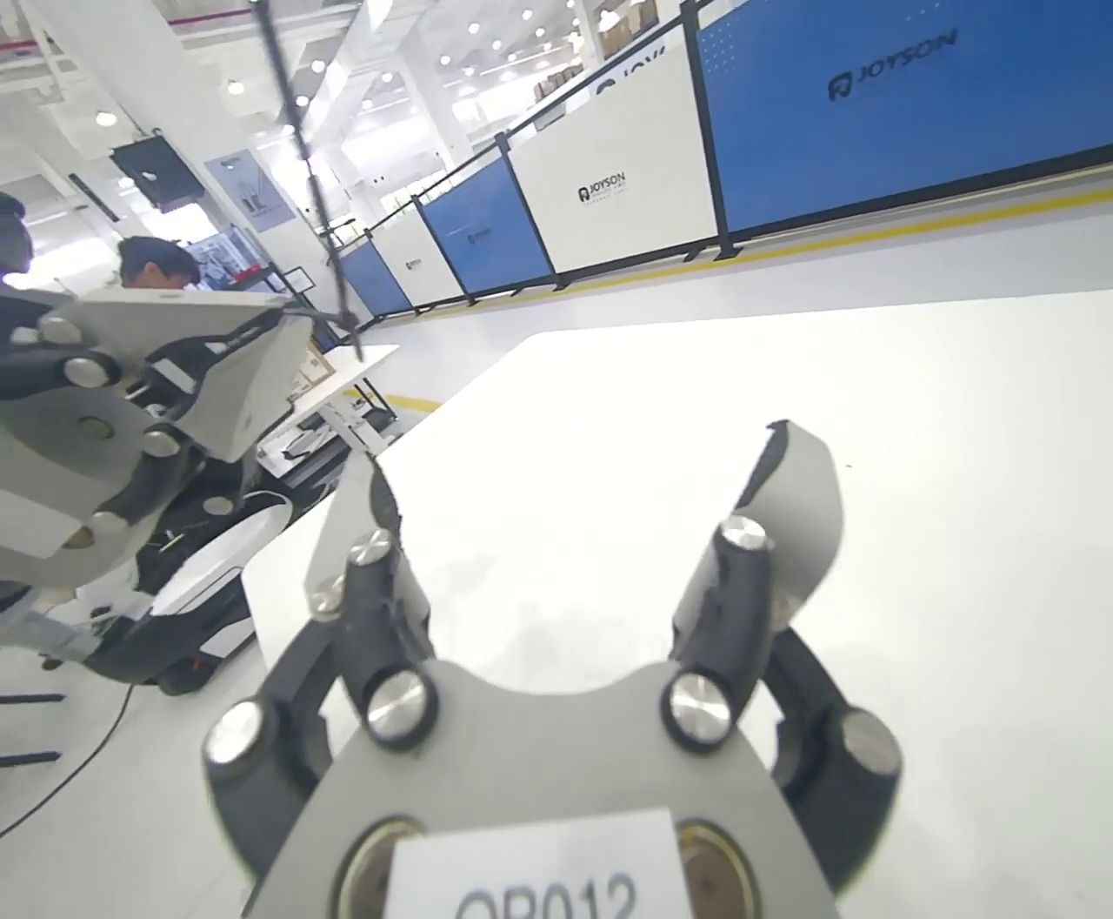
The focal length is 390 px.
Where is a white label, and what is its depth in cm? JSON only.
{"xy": [529, 861], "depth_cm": 4.4}
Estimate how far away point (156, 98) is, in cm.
229.7
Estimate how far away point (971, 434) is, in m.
0.253
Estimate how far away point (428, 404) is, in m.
2.275
